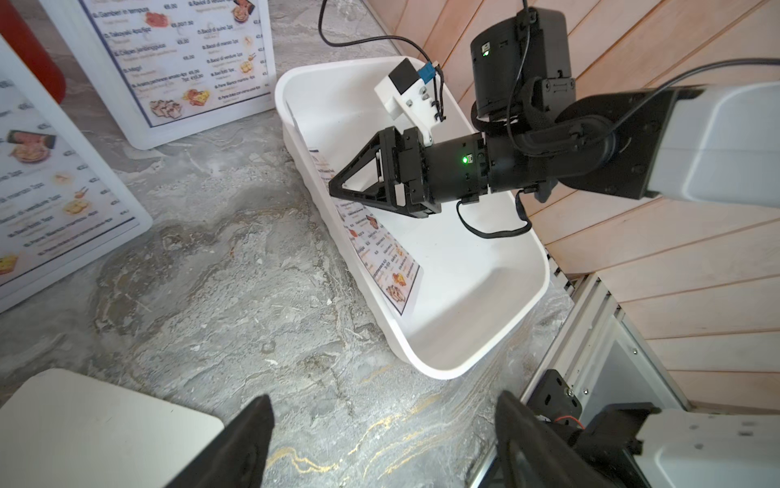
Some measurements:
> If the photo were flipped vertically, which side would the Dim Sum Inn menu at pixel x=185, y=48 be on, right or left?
Left.
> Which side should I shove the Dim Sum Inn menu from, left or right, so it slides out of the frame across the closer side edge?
Right.
